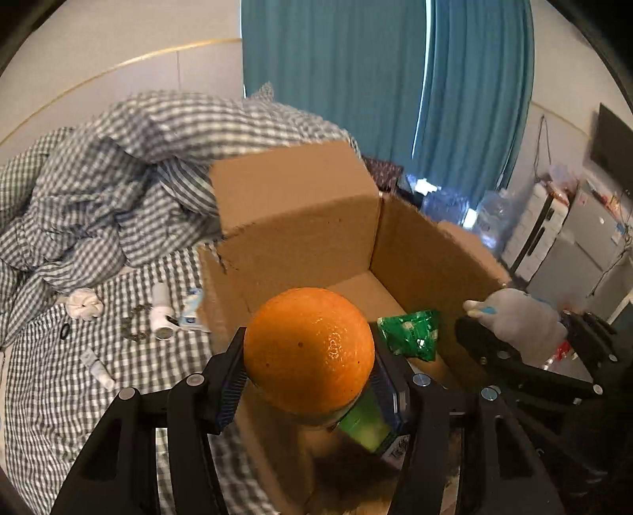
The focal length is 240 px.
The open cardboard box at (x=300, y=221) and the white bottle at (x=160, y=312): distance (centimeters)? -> 24.5 cm
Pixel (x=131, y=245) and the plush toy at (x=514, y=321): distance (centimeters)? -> 57.4 cm
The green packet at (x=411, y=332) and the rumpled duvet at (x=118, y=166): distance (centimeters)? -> 53.5 cm
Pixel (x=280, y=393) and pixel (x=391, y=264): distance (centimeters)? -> 30.3 cm
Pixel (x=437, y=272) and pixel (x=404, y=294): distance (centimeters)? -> 8.0 cm
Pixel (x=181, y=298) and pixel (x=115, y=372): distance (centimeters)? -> 17.5 cm
